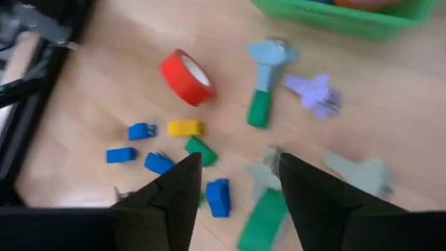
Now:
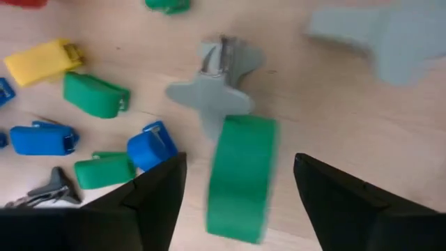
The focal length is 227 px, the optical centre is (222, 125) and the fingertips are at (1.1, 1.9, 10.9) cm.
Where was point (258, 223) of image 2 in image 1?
[268, 246]
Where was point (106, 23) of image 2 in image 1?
[222, 120]
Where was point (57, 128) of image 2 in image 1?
[169, 161]
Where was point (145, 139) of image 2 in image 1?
[218, 186]
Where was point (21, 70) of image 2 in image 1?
[174, 128]
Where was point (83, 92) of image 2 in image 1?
[195, 147]
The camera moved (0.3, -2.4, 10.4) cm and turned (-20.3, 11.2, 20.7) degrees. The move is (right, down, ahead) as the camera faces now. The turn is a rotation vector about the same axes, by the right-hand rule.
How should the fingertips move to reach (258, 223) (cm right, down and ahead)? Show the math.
In image 1: (268, 246)
Lens distortion: small
Corrected for the turn = (268, 246) rotated by (20.3, -11.2, -20.7) degrees = (242, 142)
Shift in y = 142 - 223 = -81 px
Pixels from centre = 142 - 125 = 17 px
Depth = (focal length * move down - pixels from centre * move ahead) / shift = (227 * (-2.4) - 17 * 10.4) / (-81) = (-544.8 - 176.8) / (-81) = -721.6 / (-81) = 8.9 cm
Right of the camera = (x - centre x) * depth / focal length = (258 - 222) * 8.9 / 227 = 1.4 cm
Down from the camera = (y - centre y) * depth / focal length = (223 - 125) * 8.9 / 227 = 3.8 cm
From the fingertips = (right, down, depth) - fingertips = (1.4, 3.8, 8.9) - (1.1, 1.9, 10.9) = (0.3, 1.9, -2.0) cm
Between the fingers? maybe
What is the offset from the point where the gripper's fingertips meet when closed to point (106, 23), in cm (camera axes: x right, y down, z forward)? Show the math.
In image 1: (222, 120)
Lens distortion: small
Corrected for the turn = (222, 120) rotated by (20.3, -11.2, -20.7) degrees = (158, 45)
Shift in x = 158 - 106 = 52 px
Pixels from centre = 158 - 222 = -64 px
Depth = (focal length * move right - pixels from centre * move ahead) / shift = (227 * 0.3 - (-64) * 10.4) / 52 = (68.1 - (-665.6)) / 52 = 733.7 / 52 = 14.1 cm
Right of the camera = (x - centre x) * depth / focal length = (106 - 222) * 14.1 / 227 = -7.2 cm
Down from the camera = (y - centre y) * depth / focal length = (23 - 125) * 14.1 / 227 = -6.3 cm
From the fingertips = (right, down, depth) - fingertips = (-7.2, -6.3, 14.1) - (1.1, 1.9, 10.9) = (-8.3, -8.2, 3.2) cm
Between the fingers? no
